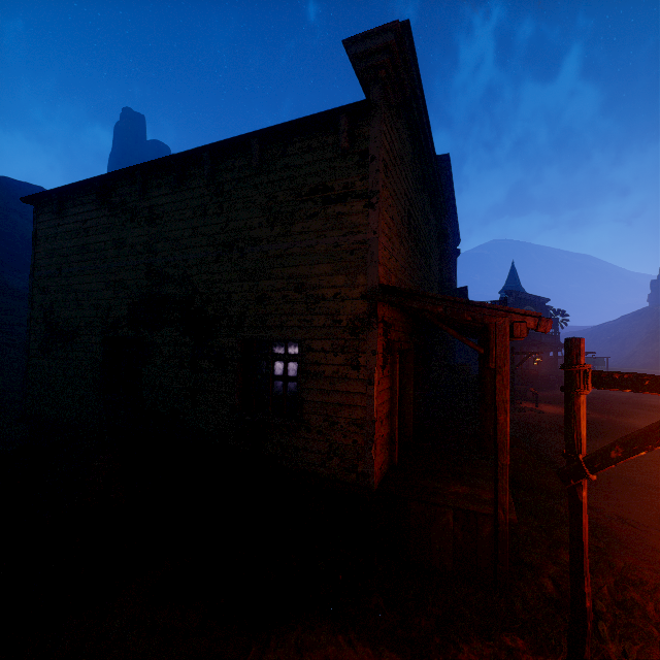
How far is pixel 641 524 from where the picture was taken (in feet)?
20.5

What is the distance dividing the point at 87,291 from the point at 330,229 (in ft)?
21.9

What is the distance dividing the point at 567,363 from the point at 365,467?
3222 millimetres

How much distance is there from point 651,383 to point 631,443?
1.78ft

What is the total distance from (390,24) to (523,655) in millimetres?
8281

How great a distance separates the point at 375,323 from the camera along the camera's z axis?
207 inches

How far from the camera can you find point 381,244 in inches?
213

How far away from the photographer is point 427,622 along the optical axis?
3.91 m

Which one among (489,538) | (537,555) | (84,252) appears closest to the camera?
(489,538)

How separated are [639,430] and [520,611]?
2.88 meters

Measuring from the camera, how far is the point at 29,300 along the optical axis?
9258mm

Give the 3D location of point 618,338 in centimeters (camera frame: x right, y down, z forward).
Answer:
(6960, 212, 7969)

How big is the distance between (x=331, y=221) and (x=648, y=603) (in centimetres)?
633

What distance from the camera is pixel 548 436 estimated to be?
12289mm

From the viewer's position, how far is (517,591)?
444cm

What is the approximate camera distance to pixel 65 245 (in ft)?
28.6

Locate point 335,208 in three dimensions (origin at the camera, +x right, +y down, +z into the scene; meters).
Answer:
(0.10, -2.07, 5.64)

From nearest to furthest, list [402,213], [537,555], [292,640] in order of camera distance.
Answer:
1. [292,640]
2. [537,555]
3. [402,213]

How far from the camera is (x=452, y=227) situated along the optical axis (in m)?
24.3

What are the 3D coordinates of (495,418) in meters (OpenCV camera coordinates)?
(2.22, 1.18, 4.42)

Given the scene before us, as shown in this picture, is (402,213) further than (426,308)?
Yes

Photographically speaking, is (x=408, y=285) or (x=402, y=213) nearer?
(x=402, y=213)

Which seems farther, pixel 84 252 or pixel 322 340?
pixel 84 252
